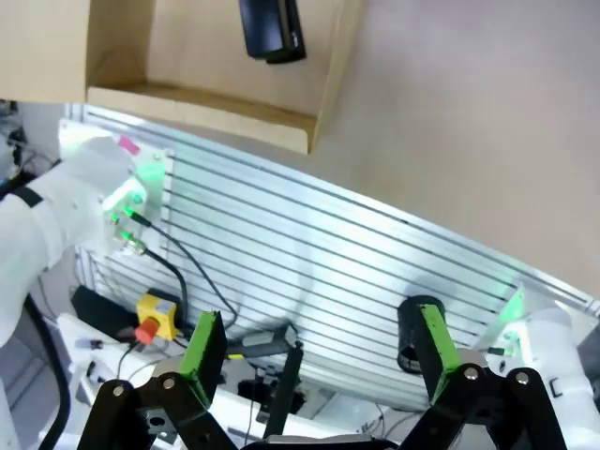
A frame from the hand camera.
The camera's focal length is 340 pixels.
From where this photo was taken, how far away is the black stapler at (x=271, y=28) in centimeters?

20.2

What distance separates point (x=474, y=403) from the camera in centimeters?

8.3

Can you tell how far point (x=146, y=67) is from the camera in centimeters?

27.6

What distance is point (x=221, y=337) from the camera at in centimeters?

13.3

At what distance from the camera does point (x=524, y=343) appear in centimeters?

45.1

What's the camera's distance to point (x=191, y=158) in centimeters?

48.7

Quick one: depth of point (x=38, y=54) in centimeters?

19.7

